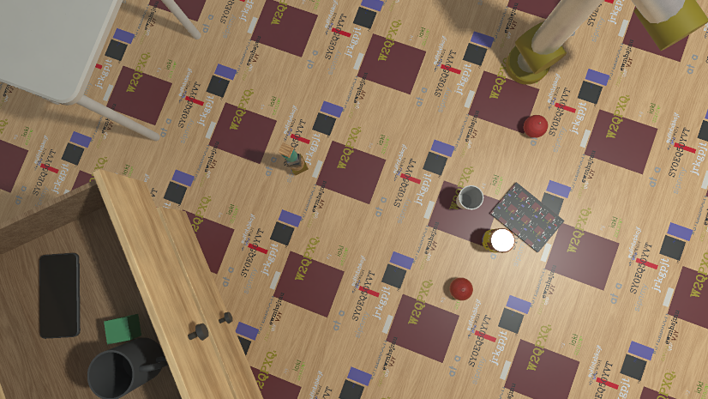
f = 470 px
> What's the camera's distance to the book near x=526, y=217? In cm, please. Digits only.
150
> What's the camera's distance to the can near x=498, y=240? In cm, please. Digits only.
139
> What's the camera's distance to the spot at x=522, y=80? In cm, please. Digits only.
152
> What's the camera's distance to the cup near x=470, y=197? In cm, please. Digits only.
152
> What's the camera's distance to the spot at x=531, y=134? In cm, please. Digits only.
149
